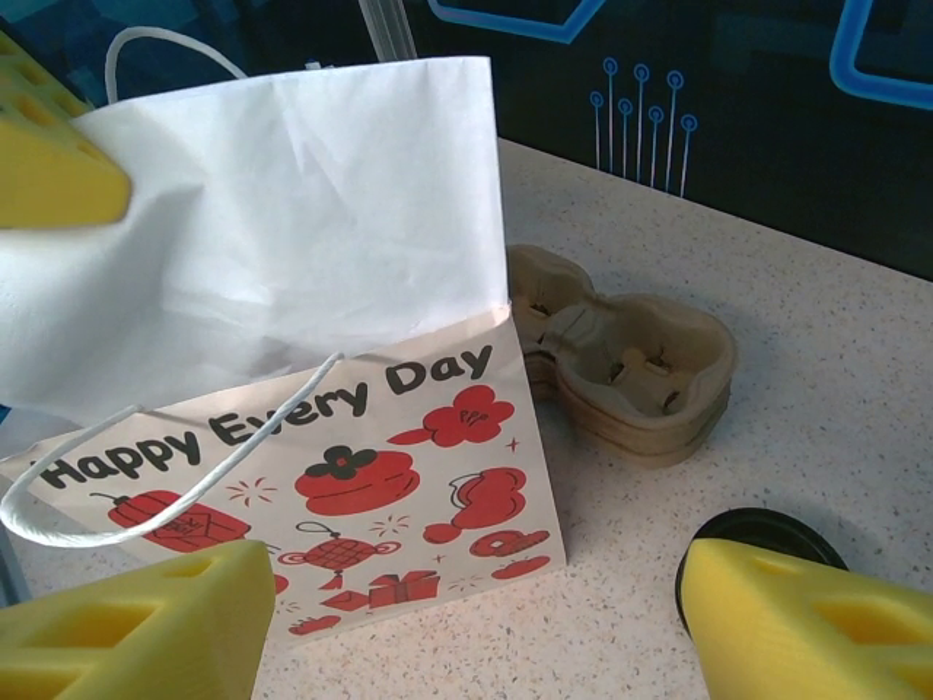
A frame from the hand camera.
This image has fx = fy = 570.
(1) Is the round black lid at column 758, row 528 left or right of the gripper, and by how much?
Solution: Right: 17.3cm.
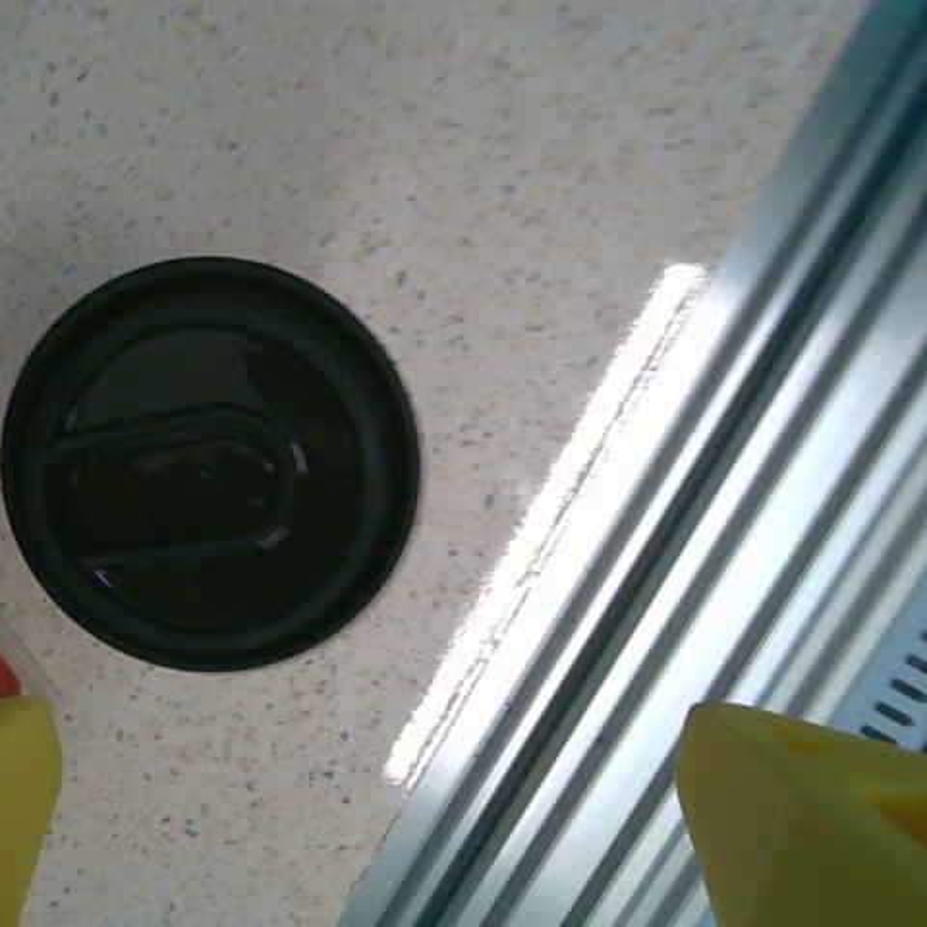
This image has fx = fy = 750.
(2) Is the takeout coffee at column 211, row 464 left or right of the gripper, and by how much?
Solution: Left: 3.0cm.
